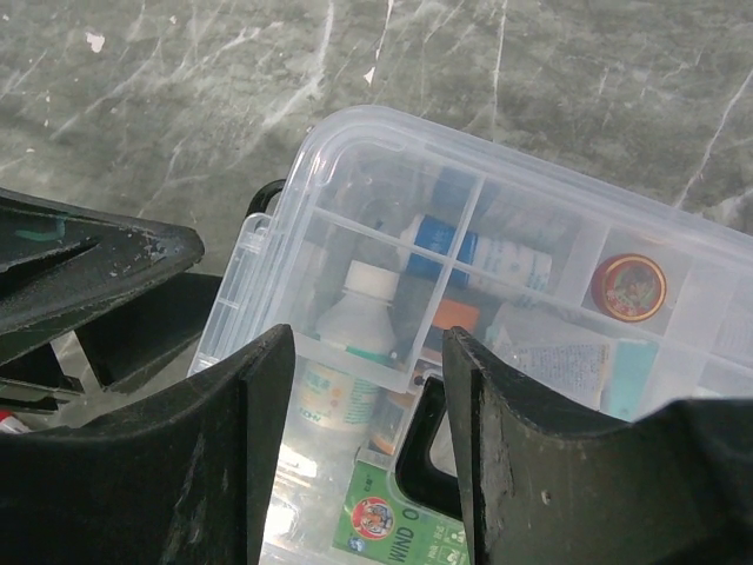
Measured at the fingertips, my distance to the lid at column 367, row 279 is 2.1 cm.
